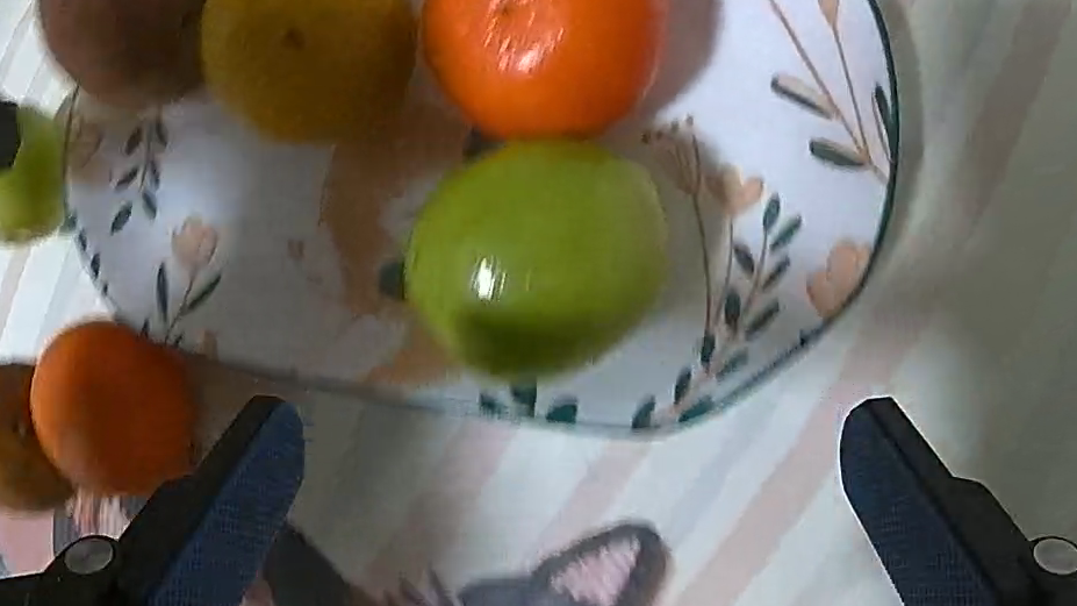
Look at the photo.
1. Would you say the green fruit at <539, 255> is narrower than 26 mm?
no
2. In the wrist camera image, which vertical direction is the orange at <539, 22> from the green fruit at <539, 255>? Reply with down or up.
up
